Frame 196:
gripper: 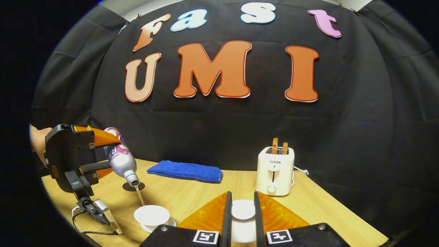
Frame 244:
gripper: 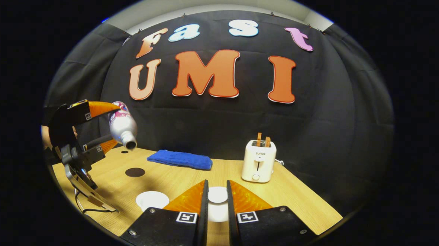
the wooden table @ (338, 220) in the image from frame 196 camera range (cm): 18.6
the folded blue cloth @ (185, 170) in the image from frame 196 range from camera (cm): 65.1
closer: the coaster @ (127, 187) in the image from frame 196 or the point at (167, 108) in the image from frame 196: coaster @ (127, 187) in the image from frame 196
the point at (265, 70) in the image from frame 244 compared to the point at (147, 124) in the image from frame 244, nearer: point at (265, 70) in the image from frame 244
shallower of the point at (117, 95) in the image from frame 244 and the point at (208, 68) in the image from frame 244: point at (208, 68) in the image from frame 244
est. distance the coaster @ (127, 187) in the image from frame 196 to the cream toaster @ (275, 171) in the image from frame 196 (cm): 58.1
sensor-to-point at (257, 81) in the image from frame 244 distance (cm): 56.8
